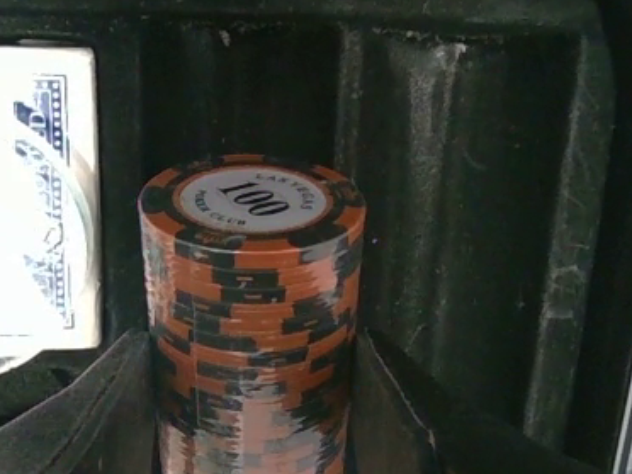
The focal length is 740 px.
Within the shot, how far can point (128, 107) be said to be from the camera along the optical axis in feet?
0.485

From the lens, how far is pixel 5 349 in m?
0.153

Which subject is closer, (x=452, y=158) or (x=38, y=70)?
(x=38, y=70)

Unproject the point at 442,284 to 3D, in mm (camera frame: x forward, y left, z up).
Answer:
(184, -31, -12)

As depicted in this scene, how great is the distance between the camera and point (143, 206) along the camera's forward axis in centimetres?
12.5

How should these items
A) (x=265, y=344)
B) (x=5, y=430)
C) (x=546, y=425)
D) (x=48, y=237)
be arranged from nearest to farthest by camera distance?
(x=5, y=430) < (x=265, y=344) < (x=48, y=237) < (x=546, y=425)

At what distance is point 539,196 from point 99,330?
0.100 meters

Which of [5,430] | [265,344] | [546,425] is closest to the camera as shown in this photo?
[5,430]

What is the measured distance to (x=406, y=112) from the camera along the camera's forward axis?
170 millimetres

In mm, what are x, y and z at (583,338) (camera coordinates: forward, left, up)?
(165, -58, -22)

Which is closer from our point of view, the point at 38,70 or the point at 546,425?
the point at 38,70

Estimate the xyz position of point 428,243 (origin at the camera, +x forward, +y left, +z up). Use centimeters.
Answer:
(18.1, -2.7, -0.2)

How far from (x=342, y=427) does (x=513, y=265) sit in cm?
5.7

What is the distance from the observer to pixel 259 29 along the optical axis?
15.1 centimetres

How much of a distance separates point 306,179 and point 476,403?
3.29 inches

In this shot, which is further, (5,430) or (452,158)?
(452,158)

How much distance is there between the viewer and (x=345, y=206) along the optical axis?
0.421 feet

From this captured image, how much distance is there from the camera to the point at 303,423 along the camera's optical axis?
0.134 meters

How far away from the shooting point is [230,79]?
15.5 centimetres

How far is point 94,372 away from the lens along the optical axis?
4.36 inches

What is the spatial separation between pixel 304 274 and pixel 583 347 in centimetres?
7.9
